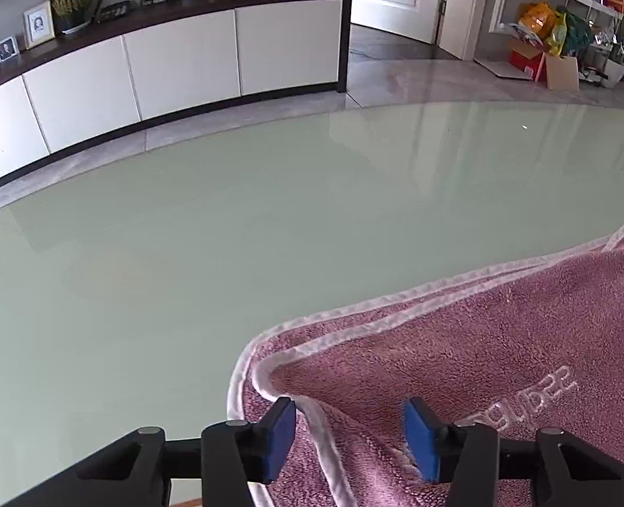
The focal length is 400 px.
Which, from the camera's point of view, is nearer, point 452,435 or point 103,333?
point 452,435

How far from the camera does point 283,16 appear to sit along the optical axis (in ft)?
4.09

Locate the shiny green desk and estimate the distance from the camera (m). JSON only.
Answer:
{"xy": [159, 262], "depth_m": 0.266}

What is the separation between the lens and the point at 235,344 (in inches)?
8.70

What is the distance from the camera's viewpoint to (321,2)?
1241 mm

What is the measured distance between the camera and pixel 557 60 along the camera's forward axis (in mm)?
1685

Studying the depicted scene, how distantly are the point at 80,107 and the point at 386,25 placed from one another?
1862mm

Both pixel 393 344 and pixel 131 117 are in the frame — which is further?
pixel 131 117

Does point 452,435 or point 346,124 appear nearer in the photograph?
point 452,435

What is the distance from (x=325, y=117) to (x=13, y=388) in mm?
359

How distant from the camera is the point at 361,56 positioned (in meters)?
1.94

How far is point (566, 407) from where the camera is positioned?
0.541 feet

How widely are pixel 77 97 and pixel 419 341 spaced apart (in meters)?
1.48

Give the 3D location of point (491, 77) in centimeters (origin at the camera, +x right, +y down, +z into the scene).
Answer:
(89.1, -94.4, 180.7)

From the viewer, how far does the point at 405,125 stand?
0.39m

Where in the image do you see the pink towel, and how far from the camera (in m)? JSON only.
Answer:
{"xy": [534, 349], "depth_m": 0.191}

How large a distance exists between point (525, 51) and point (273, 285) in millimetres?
2228

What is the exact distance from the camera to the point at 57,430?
0.597ft

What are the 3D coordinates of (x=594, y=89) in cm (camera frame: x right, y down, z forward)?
(169.5, -110.8, 191.6)
